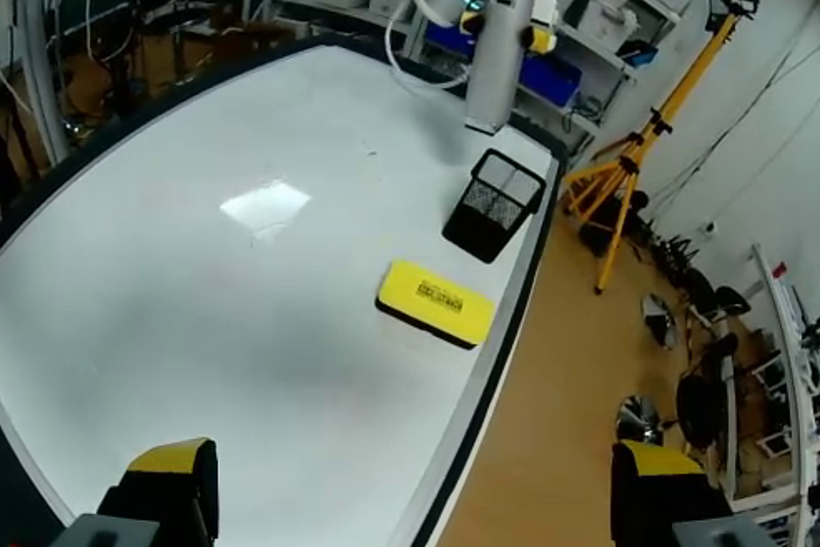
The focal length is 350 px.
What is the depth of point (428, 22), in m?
1.484
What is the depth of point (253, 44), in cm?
157.0
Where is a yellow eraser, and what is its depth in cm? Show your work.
Position in the image: (418, 296)
Edge pixels: (385, 281), (488, 329)
Apparent span = √((488 - 385)² + (329 - 281)²) = 114 px
True span ≈ 10.8 cm
Depth = focal length × true span / apparent span = 350 × 10.8 / 114 = 33.2 cm
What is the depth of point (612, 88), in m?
1.697
